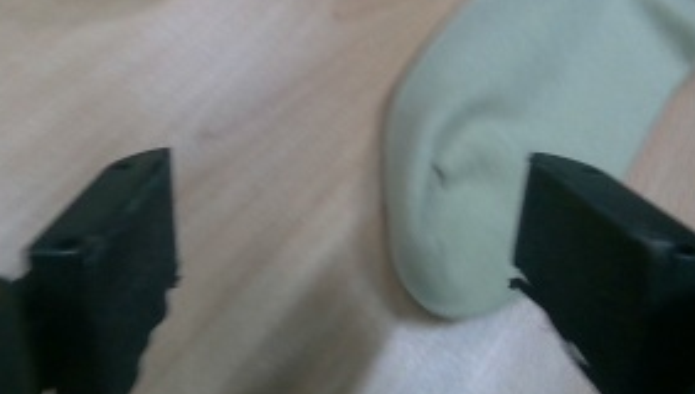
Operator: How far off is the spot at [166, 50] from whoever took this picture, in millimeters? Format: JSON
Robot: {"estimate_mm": 145}
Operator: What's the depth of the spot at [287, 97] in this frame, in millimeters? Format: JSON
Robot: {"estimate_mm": 149}
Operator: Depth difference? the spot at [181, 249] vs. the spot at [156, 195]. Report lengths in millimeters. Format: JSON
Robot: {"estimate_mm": 42}
